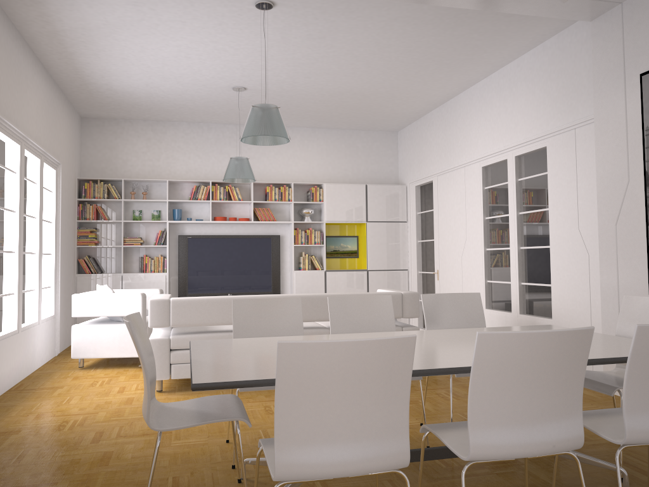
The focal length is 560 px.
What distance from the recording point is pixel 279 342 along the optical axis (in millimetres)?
1781

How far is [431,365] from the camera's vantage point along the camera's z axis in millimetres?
2423

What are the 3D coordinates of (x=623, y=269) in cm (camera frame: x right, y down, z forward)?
(252, 32, 473)

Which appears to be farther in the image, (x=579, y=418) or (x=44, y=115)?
(x=44, y=115)

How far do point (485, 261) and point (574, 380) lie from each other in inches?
209

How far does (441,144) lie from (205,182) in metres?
3.79

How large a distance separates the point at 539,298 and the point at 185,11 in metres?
4.71

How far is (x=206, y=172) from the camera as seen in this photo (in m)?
9.38

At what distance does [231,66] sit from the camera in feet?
21.9

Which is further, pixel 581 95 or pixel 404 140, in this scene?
pixel 404 140

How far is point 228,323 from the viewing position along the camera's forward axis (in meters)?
5.22

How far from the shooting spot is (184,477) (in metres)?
3.08

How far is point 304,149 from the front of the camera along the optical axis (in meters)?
9.80

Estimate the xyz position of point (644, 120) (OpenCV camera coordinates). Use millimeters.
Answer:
(2559, -887, 4497)

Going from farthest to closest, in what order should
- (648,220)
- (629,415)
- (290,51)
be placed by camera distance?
1. (290,51)
2. (648,220)
3. (629,415)

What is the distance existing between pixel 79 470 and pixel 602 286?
4329 millimetres

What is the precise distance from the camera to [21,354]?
18.7 ft

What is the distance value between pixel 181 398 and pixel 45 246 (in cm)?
321

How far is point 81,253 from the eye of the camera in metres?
8.77

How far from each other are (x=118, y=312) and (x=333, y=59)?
148 inches

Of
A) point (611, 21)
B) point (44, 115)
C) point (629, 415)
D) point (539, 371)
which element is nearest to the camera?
point (539, 371)

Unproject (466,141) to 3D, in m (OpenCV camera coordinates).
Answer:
(1.95, -1.24, 7.74)
